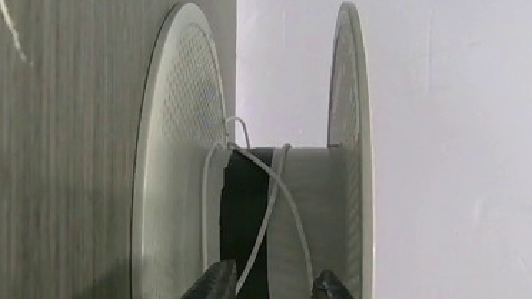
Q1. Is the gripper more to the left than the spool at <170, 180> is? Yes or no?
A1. No

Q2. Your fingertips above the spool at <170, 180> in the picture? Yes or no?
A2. No

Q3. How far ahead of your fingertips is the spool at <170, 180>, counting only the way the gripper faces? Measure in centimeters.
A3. 5.2 cm

